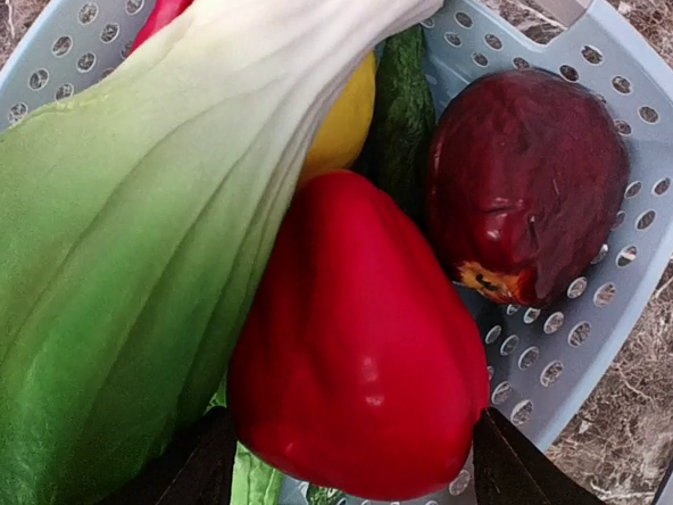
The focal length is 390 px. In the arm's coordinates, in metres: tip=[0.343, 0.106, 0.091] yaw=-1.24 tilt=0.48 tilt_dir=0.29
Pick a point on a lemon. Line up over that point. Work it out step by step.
Lemon: at (342, 134)
Going straight down, the gripper lands at: (354, 430)
Error right in the picture ≈ -0.003 m
Error up in the picture ≈ 0.087 m
Picture right, in the arm's axes = (cos(yaw), sin(yaw)) = (cos(-1.24), sin(-1.24)) = (0.325, -0.946)
Picture up, in the arm's axes = (-sin(yaw), cos(yaw)) = (0.946, 0.325)
Move = error right · picture right + error up · picture up = -0.003 · (0.325, -0.946) + 0.087 · (0.946, 0.325) = (0.081, 0.031) m
New position = tip + move = (0.343, 0.106) + (0.081, 0.031) = (0.424, 0.137) m
Length of the move = √(0.081² + 0.031²) = 0.087 m
Already lined up (within 0.02 m)? 0.087 ≥ 0.02, so no
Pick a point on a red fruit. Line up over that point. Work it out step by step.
Red fruit: at (529, 170)
Going straight down, the gripper lands at: (354, 430)
Error right in the picture ≈ 0.048 m
Error up in the picture ≈ 0.068 m
Picture right, in the arm's axes = (cos(yaw), sin(yaw)) = (cos(-1.24), sin(-1.24)) = (0.325, -0.946)
Picture up, in the arm's axes = (-sin(yaw), cos(yaw)) = (0.946, 0.325)
Move = error right · picture right + error up · picture up = 0.048 · (0.325, -0.946) + 0.068 · (0.946, 0.325) = (0.080, -0.023) m
New position = tip + move = (0.343, 0.106) + (0.080, -0.023) = (0.423, 0.083) m
Length of the move = √(0.080² + (-0.023)²) = 0.083 m
Already lined up (within 0.02 m)? 0.083 ≥ 0.02, so no
